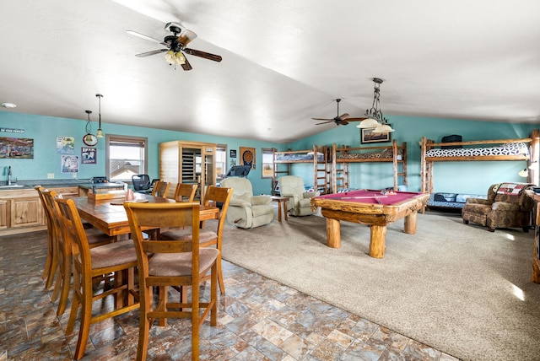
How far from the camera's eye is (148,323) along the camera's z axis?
1.62 meters

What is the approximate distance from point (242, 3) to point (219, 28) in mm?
596

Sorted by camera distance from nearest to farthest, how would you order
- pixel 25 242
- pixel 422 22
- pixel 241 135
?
pixel 422 22
pixel 25 242
pixel 241 135

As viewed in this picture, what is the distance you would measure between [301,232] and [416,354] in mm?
3172

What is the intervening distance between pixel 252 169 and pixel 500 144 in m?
7.09

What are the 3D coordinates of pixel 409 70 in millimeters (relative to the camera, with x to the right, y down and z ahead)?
(1925, -1518, 3658)

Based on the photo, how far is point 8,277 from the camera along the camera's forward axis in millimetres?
2852

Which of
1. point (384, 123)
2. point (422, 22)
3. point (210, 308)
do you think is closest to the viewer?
point (210, 308)

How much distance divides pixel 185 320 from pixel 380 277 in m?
2.02

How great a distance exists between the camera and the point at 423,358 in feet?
5.48

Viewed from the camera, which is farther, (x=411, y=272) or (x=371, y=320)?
(x=411, y=272)

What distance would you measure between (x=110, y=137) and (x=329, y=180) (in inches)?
261

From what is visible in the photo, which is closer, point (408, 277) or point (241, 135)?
point (408, 277)

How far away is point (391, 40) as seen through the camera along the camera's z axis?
9.05ft

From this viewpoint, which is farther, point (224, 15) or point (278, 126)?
point (278, 126)

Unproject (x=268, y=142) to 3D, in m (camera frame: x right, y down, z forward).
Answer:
(-0.05, -1.44, 10.20)

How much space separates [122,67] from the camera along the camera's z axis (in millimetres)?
3814

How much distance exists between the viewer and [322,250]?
383cm

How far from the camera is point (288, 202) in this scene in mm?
6469

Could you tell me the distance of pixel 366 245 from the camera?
13.3ft

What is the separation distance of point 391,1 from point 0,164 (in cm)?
674

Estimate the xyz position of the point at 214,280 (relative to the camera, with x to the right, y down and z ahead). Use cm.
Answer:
(-42, 76, 203)

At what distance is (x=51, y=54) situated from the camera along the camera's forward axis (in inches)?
132
